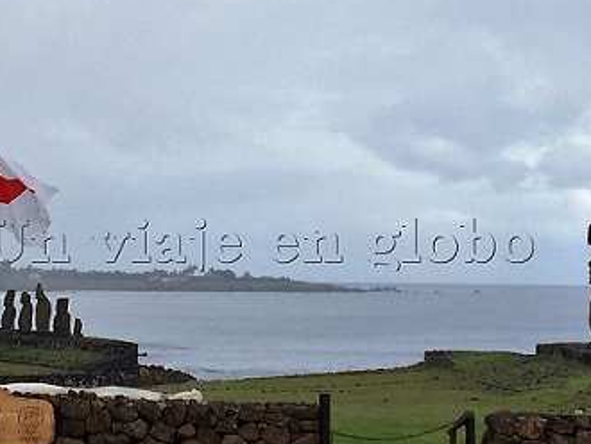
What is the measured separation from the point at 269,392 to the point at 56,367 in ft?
56.8

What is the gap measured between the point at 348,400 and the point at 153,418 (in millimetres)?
12931

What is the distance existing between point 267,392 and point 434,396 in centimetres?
374

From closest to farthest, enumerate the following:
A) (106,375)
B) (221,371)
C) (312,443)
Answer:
(312,443)
(106,375)
(221,371)

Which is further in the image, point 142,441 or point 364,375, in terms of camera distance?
point 364,375

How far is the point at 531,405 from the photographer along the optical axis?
23.7 metres

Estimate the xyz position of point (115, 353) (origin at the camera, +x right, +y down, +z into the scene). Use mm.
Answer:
(-7664, 5611, 50849)

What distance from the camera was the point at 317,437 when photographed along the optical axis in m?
13.3

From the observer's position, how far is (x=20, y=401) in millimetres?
13539

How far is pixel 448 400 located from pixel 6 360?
21.7m

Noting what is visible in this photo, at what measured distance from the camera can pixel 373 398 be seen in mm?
26528

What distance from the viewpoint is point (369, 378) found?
32.9 meters

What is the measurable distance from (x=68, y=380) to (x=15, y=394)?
85.9 feet

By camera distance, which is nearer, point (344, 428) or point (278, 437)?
point (278, 437)

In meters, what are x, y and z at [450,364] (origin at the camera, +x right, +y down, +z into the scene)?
(4.43, 4.08, 34.49)

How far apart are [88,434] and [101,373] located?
3129 centimetres

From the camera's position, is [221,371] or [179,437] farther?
[221,371]

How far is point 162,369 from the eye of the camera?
54690 mm

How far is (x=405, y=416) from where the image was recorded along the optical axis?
848 inches

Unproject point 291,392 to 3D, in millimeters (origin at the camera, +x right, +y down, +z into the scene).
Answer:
(-102, 3846, 26926)

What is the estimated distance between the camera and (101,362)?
4604cm

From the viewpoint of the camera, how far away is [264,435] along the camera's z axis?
1335 cm

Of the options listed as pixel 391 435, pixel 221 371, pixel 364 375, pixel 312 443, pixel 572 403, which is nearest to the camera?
pixel 312 443
